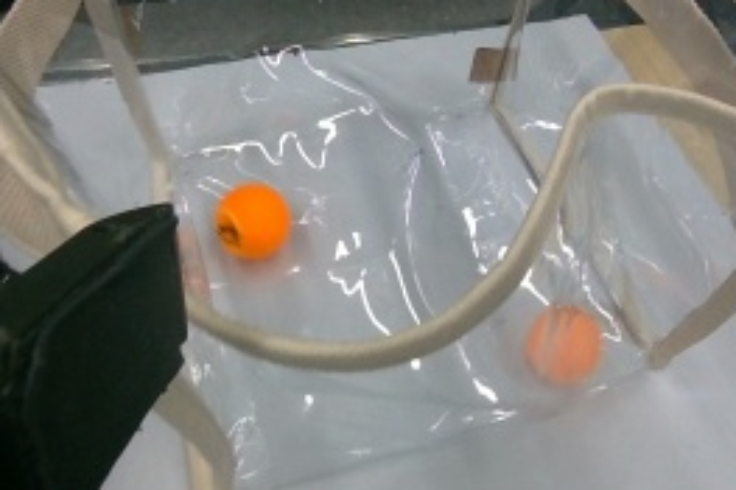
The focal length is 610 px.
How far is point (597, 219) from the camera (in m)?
0.380
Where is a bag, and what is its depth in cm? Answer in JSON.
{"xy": [331, 57], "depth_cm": 42.5}
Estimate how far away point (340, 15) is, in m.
0.399
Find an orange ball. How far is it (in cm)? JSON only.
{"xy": [253, 217], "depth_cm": 32.5}
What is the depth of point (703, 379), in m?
0.329
